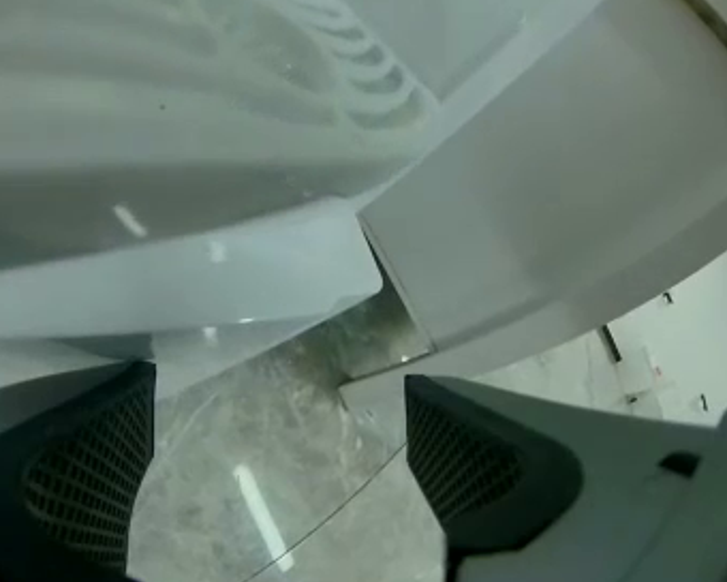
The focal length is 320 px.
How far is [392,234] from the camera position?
0.531 metres

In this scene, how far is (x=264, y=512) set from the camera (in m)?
0.426

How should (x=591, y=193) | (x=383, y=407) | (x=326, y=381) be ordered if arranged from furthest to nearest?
(x=383, y=407) → (x=326, y=381) → (x=591, y=193)

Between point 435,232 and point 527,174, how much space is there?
15.3 centimetres

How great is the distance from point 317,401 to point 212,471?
0.223 m

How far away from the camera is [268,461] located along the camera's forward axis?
1.525 ft

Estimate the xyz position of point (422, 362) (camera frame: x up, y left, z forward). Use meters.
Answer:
(-0.111, -0.092, 0.517)

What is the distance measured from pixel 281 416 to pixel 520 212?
0.462m

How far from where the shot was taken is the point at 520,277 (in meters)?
0.429

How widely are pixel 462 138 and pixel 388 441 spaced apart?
1.882 feet

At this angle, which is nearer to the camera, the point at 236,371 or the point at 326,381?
the point at 236,371

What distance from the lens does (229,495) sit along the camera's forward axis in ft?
1.313

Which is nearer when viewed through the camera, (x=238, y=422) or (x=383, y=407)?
(x=238, y=422)

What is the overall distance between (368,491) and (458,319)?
35.4 centimetres

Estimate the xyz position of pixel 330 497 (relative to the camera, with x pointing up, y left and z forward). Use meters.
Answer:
(-0.346, 0.042, 0.514)

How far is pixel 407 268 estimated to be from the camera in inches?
20.83

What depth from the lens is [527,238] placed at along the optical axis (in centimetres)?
41.4

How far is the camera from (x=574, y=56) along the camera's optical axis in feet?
1.032

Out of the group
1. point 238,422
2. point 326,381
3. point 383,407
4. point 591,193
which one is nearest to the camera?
point 591,193

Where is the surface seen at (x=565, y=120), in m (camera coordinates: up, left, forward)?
(0.194, -0.258, 0.347)

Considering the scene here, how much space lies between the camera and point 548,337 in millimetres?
415

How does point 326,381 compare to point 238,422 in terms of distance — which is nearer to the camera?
point 238,422

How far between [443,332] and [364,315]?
0.288 m
